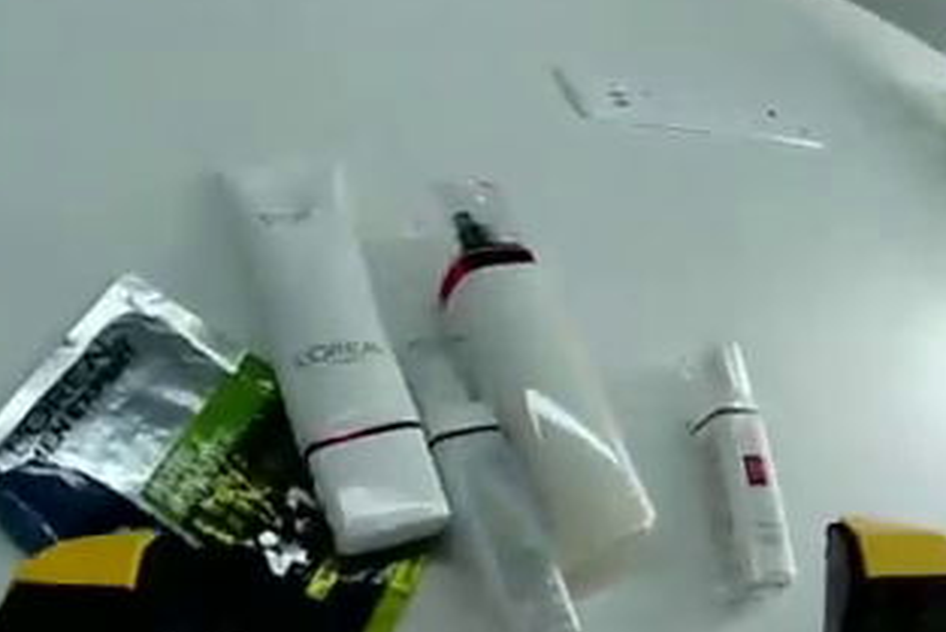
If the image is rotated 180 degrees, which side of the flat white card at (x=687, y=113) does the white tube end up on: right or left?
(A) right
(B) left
A
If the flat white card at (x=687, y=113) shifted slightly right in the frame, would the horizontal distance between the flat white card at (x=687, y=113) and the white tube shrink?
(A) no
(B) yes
A
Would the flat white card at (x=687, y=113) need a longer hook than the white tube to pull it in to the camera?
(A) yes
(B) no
A
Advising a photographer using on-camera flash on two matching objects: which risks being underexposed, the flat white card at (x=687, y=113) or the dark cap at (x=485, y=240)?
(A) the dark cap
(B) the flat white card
B
